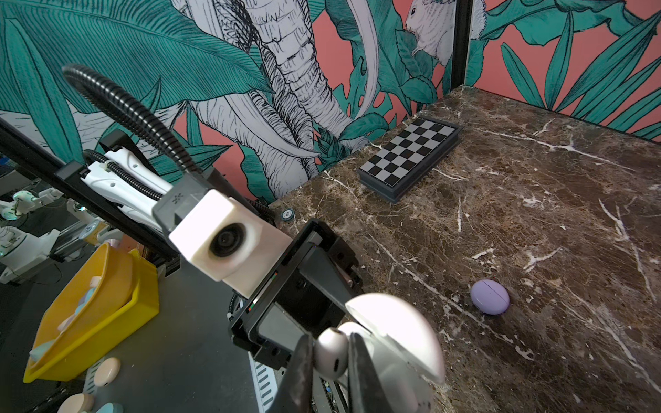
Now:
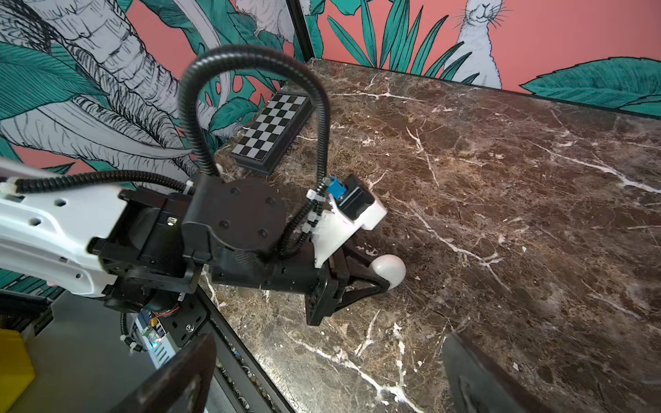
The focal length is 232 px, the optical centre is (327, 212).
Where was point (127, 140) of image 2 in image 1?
[274, 134]
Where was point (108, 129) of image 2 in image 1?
[264, 122]
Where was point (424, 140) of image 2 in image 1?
[631, 226]
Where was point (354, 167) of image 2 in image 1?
[507, 227]
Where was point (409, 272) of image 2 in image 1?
[590, 412]
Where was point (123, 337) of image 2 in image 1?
[229, 314]
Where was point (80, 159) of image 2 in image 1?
[237, 143]
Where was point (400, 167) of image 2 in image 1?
[584, 252]
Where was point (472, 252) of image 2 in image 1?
out of view
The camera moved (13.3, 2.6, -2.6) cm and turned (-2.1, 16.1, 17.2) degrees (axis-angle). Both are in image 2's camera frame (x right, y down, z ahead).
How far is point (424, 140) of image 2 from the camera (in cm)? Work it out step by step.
Match in image 1: (631, 226)
Lens distortion: small
With the camera's turn undone = (631, 226) rotated by (2.1, -16.1, -17.2) degrees = (493, 155)
Shift in x = 493 - 424 = 69 px
Pixels from centre = 493 - 327 = 166 px
Depth = (focal length · move right - pixels from centre · move ahead) / shift = (232 · 13.3 - 166 · (-2.6)) / 69 = (3085.6 - (-431.6)) / 69 = 3517.2 / 69 = 51.0 cm
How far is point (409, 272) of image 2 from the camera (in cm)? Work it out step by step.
Match in image 1: (590, 412)
Lens distortion: small, but non-square pixels can throw off triangulation
Depth by eye ≈ 38.4 cm
